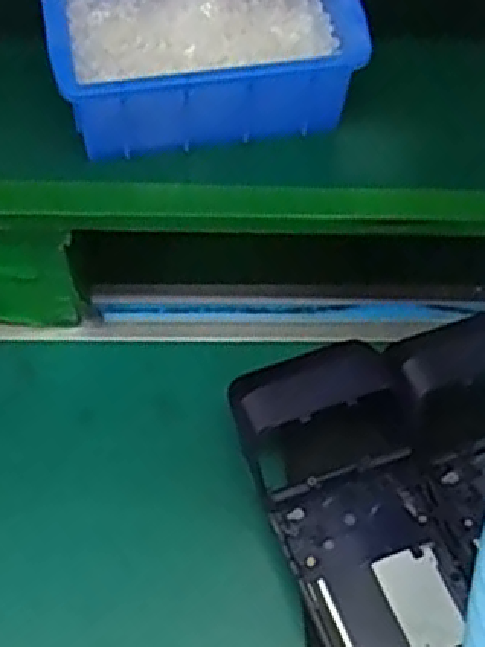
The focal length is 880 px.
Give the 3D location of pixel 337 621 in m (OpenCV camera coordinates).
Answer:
(0.046, 0.143, 0.417)

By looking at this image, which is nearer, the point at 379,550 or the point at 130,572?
the point at 379,550

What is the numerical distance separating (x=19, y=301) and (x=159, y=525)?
148mm

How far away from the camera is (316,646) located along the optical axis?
41.5 cm

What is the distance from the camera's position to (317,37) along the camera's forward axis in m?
0.43

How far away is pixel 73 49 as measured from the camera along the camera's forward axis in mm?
418

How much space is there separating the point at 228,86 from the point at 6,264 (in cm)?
14.9

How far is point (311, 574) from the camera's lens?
16.83 inches

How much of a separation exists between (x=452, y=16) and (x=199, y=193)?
199 mm

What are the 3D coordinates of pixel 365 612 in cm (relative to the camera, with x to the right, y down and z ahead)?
(5.9, 13.9, 41.9)

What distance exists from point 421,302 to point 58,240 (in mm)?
218

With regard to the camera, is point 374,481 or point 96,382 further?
point 96,382

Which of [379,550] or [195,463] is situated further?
[195,463]

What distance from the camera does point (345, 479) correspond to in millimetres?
445

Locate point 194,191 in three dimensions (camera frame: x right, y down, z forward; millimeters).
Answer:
(-24, -64, 431)

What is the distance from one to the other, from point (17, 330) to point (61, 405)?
5.5 cm

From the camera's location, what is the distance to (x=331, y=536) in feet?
1.43

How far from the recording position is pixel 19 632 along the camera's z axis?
46.0 centimetres

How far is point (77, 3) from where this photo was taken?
0.43m

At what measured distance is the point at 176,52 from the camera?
41.9 cm

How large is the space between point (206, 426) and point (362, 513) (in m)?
0.10
